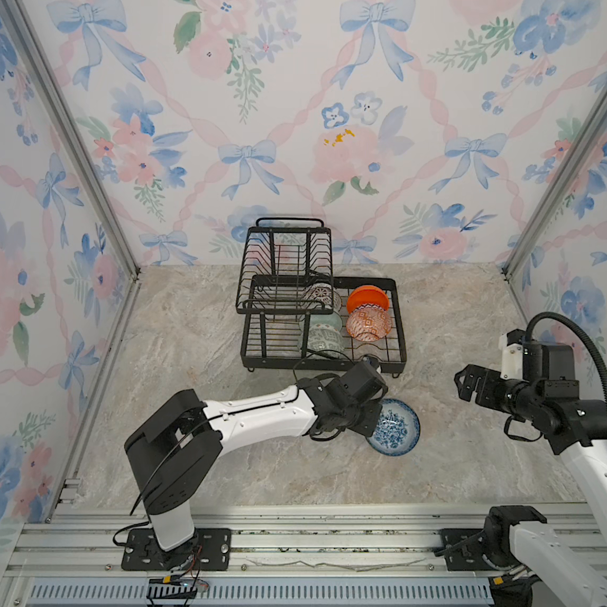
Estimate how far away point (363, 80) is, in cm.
85.6
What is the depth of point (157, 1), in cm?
74.5
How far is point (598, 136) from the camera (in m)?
0.906
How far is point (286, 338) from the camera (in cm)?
106.5
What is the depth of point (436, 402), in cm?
95.3
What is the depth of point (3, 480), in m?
0.719
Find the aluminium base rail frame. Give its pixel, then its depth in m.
(281, 555), 0.754 m
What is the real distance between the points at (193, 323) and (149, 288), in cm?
20.1
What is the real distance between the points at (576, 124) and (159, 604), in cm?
133.4
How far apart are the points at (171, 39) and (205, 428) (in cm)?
77.1
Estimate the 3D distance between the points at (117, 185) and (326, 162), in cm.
55.1
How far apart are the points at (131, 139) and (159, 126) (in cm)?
8.0
